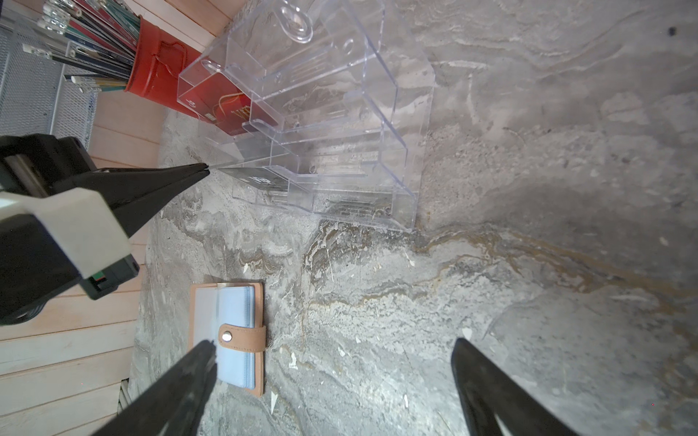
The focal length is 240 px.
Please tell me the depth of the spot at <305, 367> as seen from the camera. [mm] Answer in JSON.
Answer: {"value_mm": 218}
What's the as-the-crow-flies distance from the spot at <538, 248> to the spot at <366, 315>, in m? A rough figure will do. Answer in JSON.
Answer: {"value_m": 0.11}
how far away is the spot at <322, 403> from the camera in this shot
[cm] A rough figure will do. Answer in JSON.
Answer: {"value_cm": 20}
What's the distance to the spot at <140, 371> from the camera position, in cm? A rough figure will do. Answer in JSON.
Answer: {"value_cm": 53}
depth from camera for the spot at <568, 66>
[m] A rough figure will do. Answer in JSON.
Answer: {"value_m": 0.12}
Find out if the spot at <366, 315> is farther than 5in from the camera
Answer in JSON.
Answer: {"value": true}
